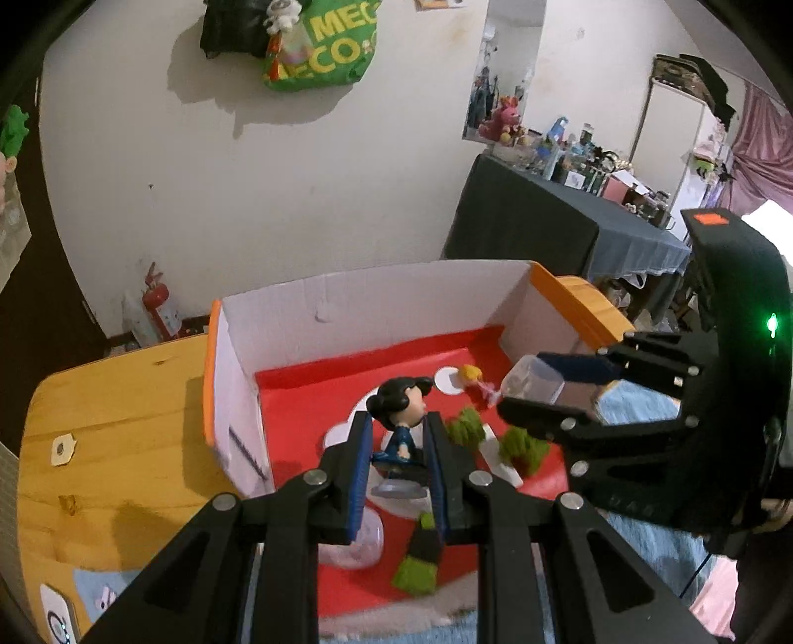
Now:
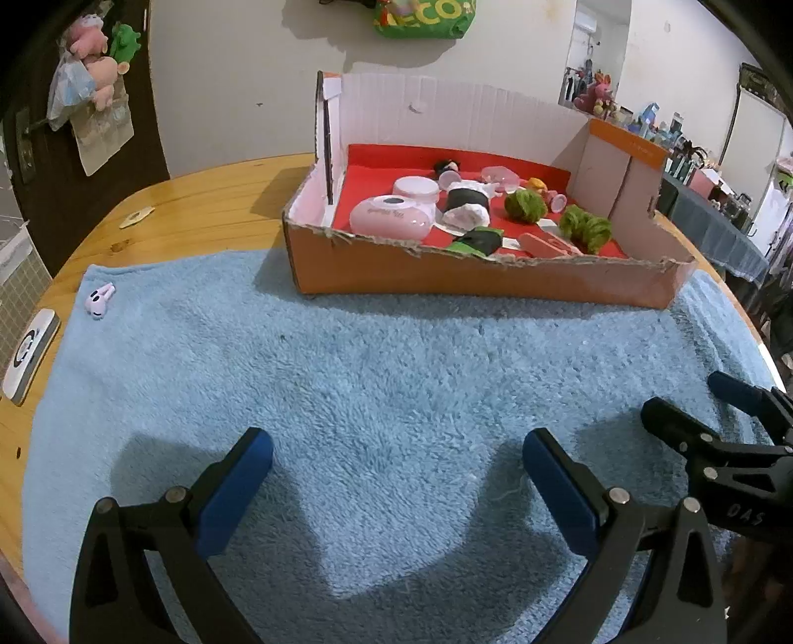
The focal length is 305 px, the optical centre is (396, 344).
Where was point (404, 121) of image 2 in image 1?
[312, 334]
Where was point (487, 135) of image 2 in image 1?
[411, 321]
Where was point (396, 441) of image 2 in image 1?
out of view
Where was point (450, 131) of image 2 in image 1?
[367, 330]
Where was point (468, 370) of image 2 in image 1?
out of view
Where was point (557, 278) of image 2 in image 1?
hidden
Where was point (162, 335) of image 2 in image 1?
out of view
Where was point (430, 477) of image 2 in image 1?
out of view
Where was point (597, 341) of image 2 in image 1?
hidden
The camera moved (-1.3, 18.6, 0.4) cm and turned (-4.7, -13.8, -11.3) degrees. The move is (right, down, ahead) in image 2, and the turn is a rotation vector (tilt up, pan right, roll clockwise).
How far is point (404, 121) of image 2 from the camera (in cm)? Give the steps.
Same point in image 1: (312, 334)
Lens distortion: too large to triangulate
Depth ≈ 24.3 cm
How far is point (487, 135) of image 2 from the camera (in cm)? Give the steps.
Same point in image 1: (411, 321)
Lens distortion: too large to triangulate
Depth ≈ 25.3 cm
